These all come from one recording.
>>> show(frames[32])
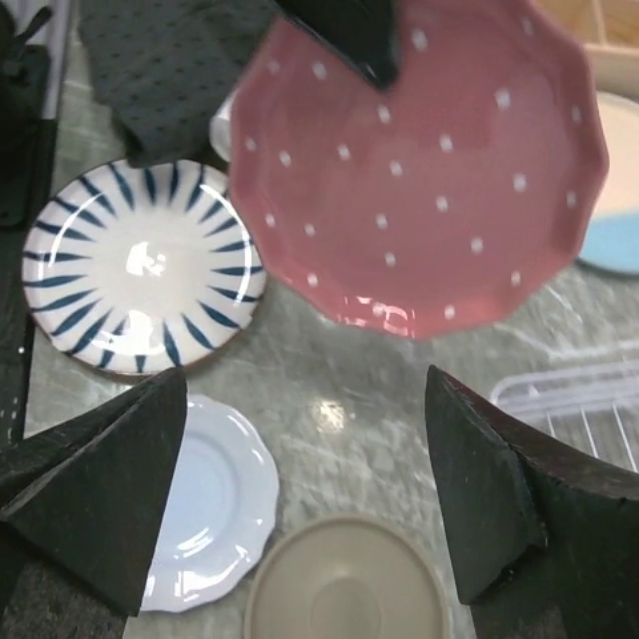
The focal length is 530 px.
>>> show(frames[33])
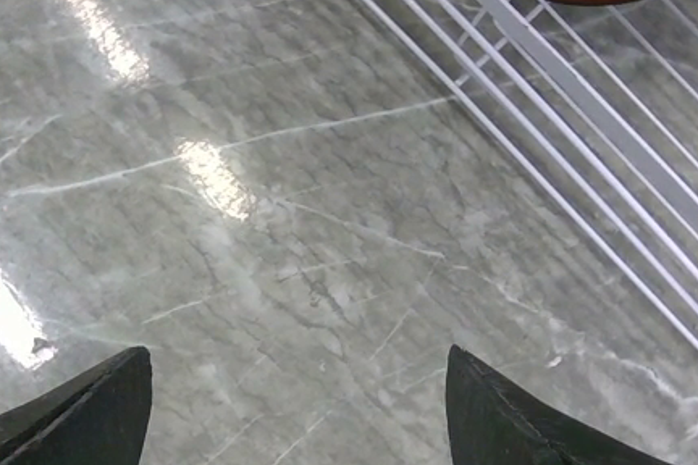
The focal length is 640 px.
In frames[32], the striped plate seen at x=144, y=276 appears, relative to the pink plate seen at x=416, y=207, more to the left.
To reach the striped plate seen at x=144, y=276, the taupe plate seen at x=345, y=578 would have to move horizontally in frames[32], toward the left.
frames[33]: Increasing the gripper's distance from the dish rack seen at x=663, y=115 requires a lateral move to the left.
